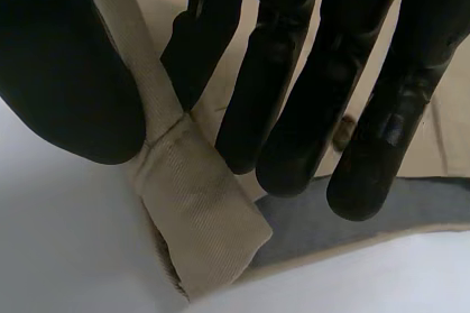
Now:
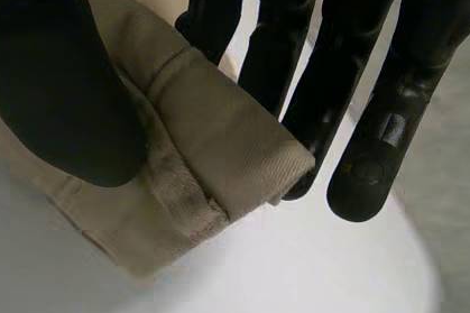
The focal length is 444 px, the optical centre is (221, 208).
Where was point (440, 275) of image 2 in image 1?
out of view
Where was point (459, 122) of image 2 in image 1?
out of view
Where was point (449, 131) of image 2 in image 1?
out of view
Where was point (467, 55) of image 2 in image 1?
out of view
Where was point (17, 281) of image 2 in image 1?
out of view
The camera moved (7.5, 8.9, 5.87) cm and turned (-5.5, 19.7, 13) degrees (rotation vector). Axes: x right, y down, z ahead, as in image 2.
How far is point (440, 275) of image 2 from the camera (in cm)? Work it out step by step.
In image 1: out of view, so can't triangulate
Depth ≈ 67.5 cm
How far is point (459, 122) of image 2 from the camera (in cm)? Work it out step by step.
In image 1: out of view, so can't triangulate
Depth ≈ 58.9 cm
